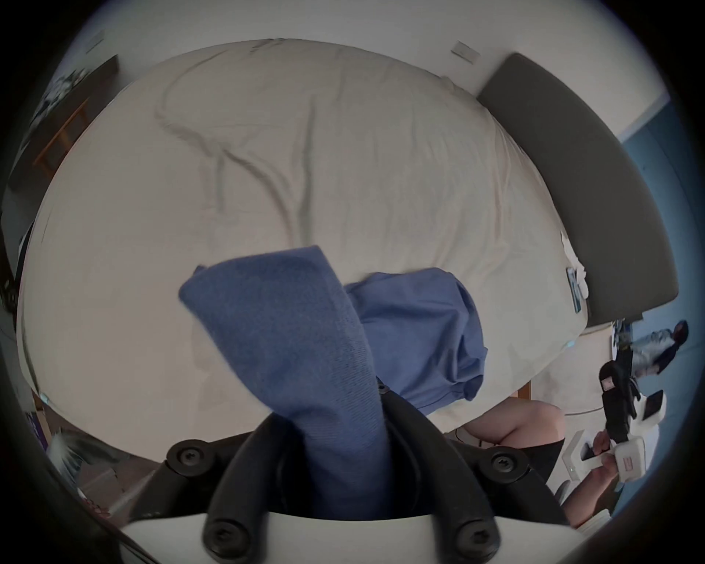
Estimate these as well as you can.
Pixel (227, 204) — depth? It's 223mm away.
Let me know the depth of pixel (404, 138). 363mm.
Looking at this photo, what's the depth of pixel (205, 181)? Maybe 222mm.
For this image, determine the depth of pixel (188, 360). Maybe 166mm.
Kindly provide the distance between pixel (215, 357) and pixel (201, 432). Roughly 91mm in a straight line.
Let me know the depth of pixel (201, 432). It's roughly 145mm from the lens.
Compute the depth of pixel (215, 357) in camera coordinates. The depth is 177mm.
